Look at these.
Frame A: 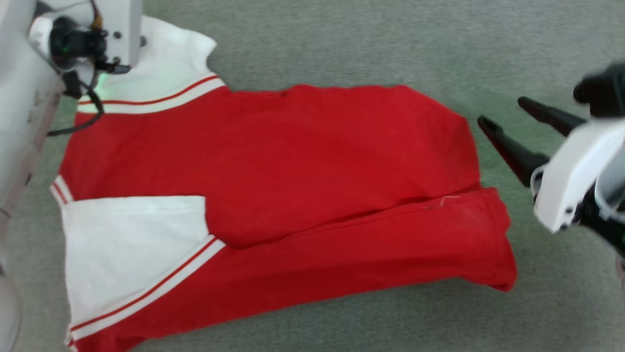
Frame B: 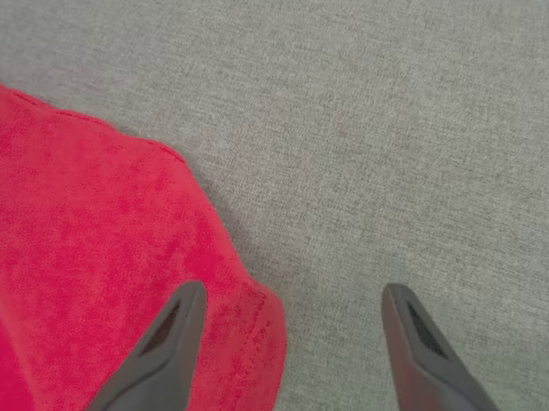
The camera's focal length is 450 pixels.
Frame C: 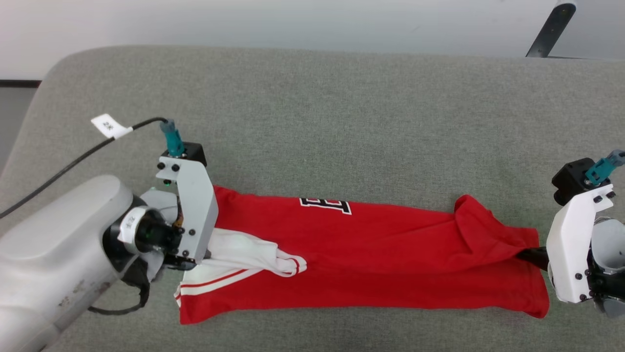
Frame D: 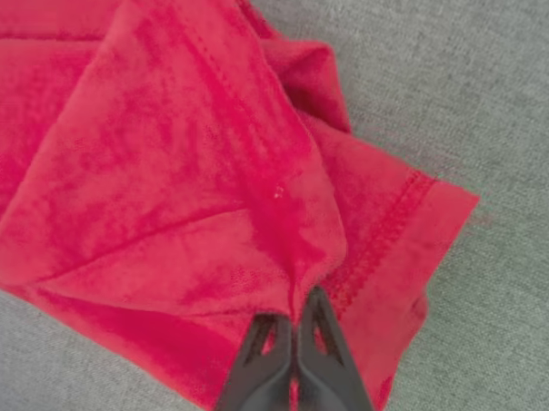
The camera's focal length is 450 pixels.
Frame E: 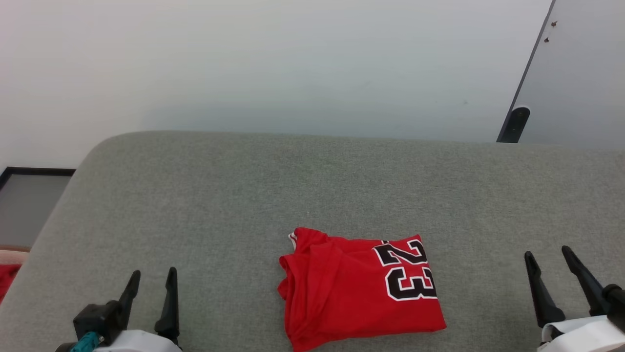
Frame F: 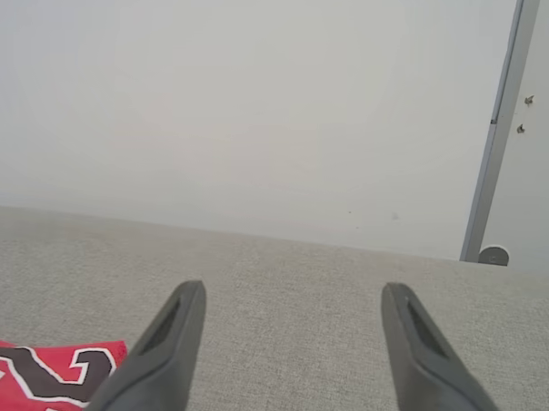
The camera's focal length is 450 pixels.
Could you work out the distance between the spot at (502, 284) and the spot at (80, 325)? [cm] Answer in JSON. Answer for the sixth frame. {"answer_cm": 34.1}
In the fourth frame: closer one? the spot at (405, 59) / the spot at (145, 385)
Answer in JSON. {"answer": "spot at (405, 59)"}
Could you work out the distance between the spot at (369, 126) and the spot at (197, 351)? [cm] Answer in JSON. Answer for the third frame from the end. {"answer_cm": 9.0}
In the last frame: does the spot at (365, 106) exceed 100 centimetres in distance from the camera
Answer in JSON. {"answer": false}
